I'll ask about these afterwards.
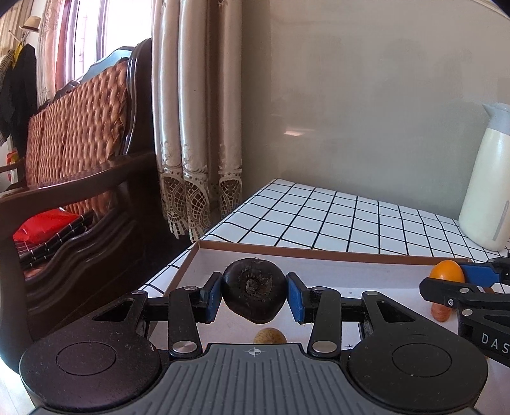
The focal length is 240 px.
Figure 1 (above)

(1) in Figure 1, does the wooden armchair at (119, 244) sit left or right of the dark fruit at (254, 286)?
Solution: left
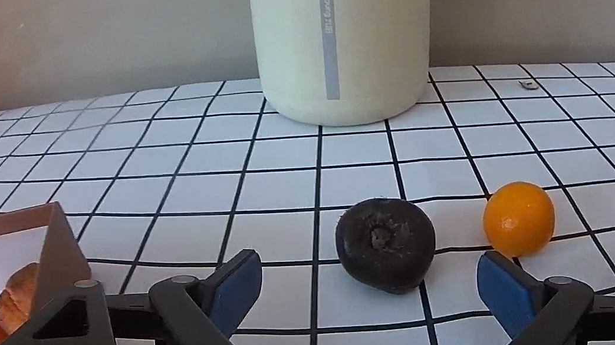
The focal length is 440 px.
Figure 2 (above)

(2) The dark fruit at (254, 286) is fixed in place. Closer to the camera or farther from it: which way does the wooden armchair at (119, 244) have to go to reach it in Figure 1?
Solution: closer
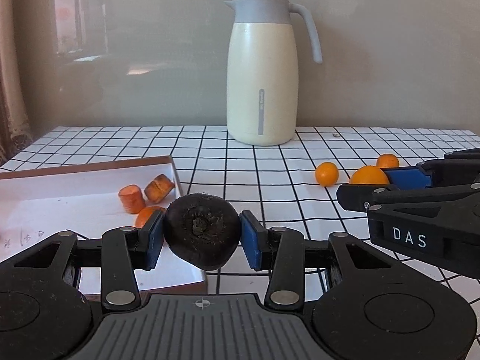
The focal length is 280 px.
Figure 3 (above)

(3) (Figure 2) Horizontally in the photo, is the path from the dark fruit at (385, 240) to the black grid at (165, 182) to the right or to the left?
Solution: left
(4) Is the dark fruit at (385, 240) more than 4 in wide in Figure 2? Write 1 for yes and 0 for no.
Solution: 0
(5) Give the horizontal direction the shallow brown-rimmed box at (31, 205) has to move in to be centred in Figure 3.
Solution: right
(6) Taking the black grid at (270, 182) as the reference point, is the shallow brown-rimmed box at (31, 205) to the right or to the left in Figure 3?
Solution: left
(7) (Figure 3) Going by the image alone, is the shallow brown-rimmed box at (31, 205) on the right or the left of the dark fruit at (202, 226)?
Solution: left
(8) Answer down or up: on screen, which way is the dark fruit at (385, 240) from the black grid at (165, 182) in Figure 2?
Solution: down
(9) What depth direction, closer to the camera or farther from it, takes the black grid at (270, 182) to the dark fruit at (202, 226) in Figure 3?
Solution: closer
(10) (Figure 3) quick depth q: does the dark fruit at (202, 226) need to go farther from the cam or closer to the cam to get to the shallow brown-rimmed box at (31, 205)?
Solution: farther
